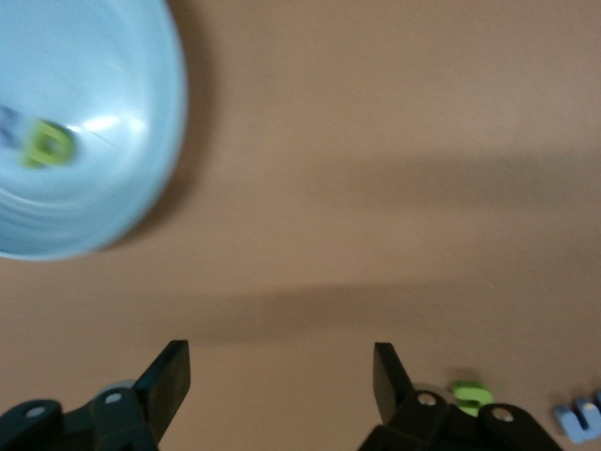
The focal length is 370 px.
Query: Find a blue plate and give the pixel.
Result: (x=103, y=197)
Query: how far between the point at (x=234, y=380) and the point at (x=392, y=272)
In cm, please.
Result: approx. 13 cm
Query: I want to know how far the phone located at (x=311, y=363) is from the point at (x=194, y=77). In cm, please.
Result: not in the image
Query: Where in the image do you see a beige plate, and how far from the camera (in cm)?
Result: not in this picture
